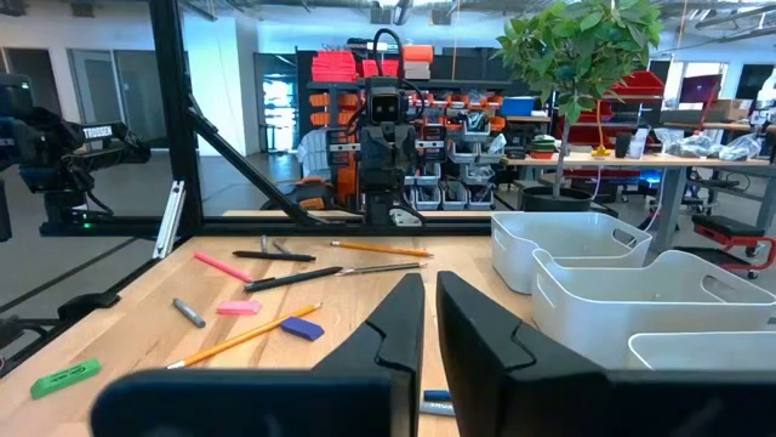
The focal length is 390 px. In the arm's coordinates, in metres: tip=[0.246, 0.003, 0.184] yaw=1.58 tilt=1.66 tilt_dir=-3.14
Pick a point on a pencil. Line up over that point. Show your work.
Pencil: at (257, 331)
Spot straight below the gripper: below the image
Error right in the image ≈ -0.157 m
Error up in the image ≈ 0.291 m
Image right, in the arm's axes = (cos(yaw), sin(yaw)) = (cos(1.58), sin(1.58)) = (-0.009, 1.000)
Image up, in the arm's axes = (-sin(yaw), cos(yaw)) = (-1.000, -0.009)
Move = error right · image right + error up · image up = -0.157 · (-0.009, 1.000) + 0.291 · (-1.000, -0.009) = (-0.290, -0.160) m
Goal = tip + move = (0.246, 0.003) + (-0.290, -0.160) = (-0.044, -0.157) m
Distance to move = √((-0.290)² + (-0.160)²) = 0.331 m
Lined up already (within 0.02 m)? 0.331 ≥ 0.02, so no
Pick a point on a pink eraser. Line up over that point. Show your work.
Pink eraser: at (233, 307)
Spot straight below the gripper: below the image
Error right in the image ≈ -0.205 m
Error up in the image ≈ 0.346 m
Image right, in the arm's axes = (cos(yaw), sin(yaw)) = (cos(1.58), sin(1.58)) = (-0.009, 1.000)
Image up, in the arm's axes = (-sin(yaw), cos(yaw)) = (-1.000, -0.009)
Move = error right · image right + error up · image up = -0.205 · (-0.009, 1.000) + 0.346 · (-1.000, -0.009) = (-0.344, -0.208) m
Goal = tip + move = (0.246, 0.003) + (-0.344, -0.208) = (-0.098, -0.205) m
Distance to move = √((-0.344)² + (-0.208)²) = 0.402 m
Lined up already (within 0.02 m)? 0.402 ≥ 0.02, so no
